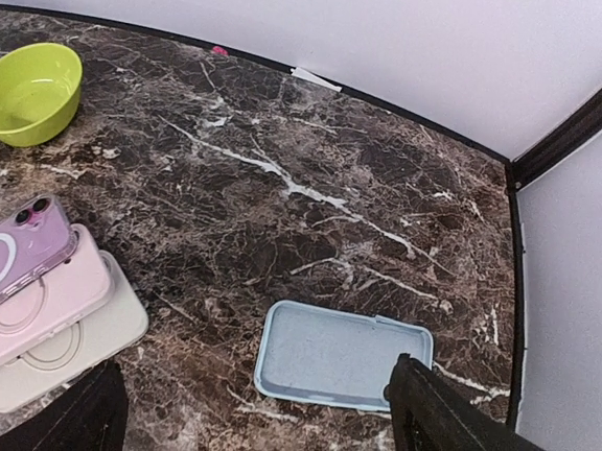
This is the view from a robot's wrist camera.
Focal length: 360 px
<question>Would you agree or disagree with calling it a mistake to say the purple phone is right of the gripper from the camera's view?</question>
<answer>agree</answer>
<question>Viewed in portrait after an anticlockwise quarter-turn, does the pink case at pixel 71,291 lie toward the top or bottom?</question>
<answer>bottom</answer>
